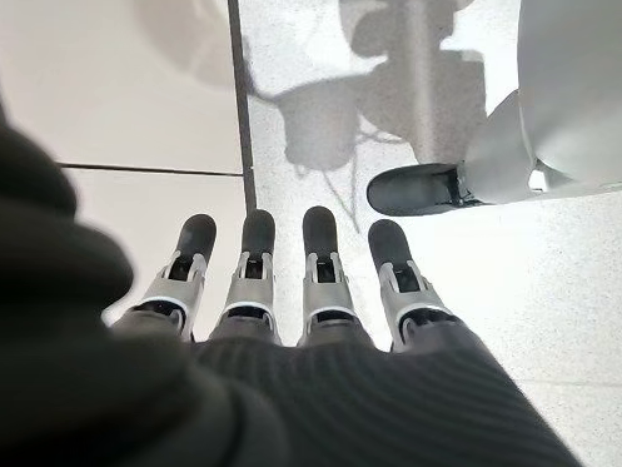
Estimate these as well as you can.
Looking through the camera, point (140, 133) is about 27 centimeters away.
Point (404, 90) has a depth from the camera of 48 centimeters.
A straight line from point (175, 298) to point (262, 75) would be 47 centimeters long.
The range from the camera to point (311, 29) is 49 centimeters.
The depth of point (262, 75) exceeds that of point (175, 298) by 40 centimeters.
